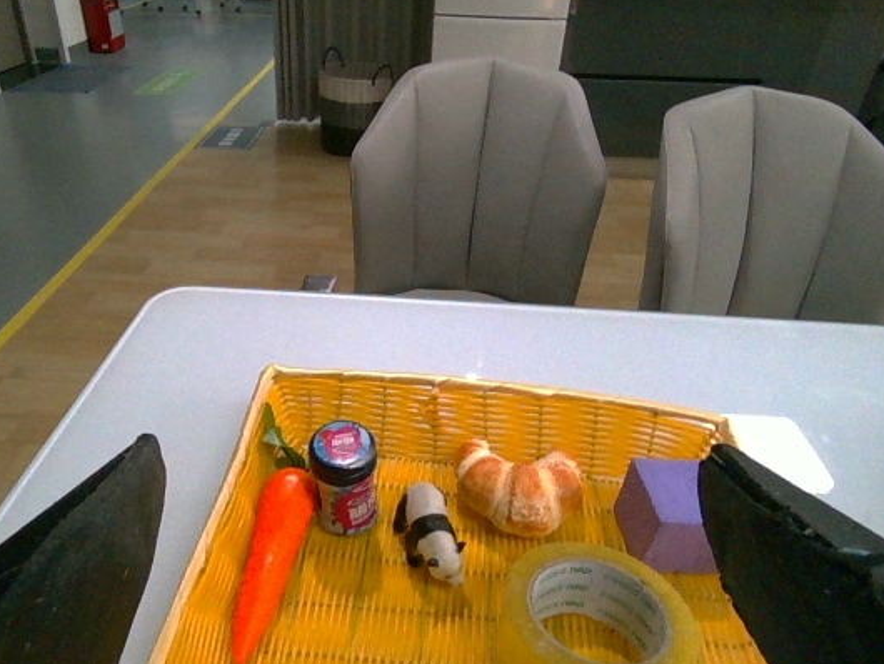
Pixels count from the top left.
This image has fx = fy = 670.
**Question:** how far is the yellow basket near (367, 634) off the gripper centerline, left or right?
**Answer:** Close to 0.6 centimetres left.

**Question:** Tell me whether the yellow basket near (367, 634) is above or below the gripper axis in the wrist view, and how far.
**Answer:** Around 32.2 centimetres down, I think.

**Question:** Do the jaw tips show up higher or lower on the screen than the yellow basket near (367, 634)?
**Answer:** The jaw tips are higher in the photo.

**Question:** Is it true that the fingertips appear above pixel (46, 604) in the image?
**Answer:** Yes.

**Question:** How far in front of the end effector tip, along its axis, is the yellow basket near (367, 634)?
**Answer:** About 19.5 centimetres.

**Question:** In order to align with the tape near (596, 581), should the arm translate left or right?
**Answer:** Right, I think.

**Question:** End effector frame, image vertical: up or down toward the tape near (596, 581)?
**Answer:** Down, toward the tape near (596, 581).

